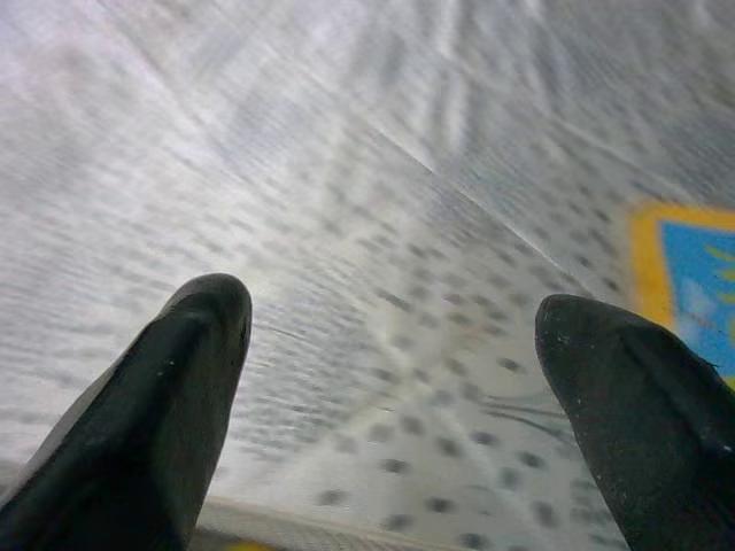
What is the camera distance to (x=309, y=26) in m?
0.408

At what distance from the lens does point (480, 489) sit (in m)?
0.169

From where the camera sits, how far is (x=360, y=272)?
234 mm

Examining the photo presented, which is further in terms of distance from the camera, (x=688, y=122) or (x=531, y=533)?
(x=688, y=122)

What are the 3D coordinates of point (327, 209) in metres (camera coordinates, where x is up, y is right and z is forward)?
(0.037, -0.024, 0.264)

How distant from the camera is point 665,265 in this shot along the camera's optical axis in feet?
0.708

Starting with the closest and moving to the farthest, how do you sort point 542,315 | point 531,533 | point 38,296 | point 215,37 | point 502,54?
point 542,315 < point 531,533 < point 38,296 < point 502,54 < point 215,37

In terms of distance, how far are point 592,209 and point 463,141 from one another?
88 millimetres

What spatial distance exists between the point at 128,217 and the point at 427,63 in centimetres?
23.6

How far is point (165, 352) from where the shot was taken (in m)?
0.068

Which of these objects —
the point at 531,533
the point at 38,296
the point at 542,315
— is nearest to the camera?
the point at 542,315

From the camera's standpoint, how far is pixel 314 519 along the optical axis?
17.0cm

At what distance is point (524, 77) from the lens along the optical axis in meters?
0.322

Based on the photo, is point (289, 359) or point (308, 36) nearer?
point (289, 359)

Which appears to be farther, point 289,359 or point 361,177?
point 361,177

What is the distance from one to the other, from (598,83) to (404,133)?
5.37 inches

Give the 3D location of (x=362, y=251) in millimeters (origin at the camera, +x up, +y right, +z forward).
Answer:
(12, -4, 242)

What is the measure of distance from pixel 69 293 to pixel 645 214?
1.002 ft

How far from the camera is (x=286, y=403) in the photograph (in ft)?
0.645

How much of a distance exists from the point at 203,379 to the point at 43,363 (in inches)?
7.93

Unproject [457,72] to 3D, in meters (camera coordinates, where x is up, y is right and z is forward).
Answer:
(0.146, 0.063, 0.335)

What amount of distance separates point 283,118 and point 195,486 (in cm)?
29.2

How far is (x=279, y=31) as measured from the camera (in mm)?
411
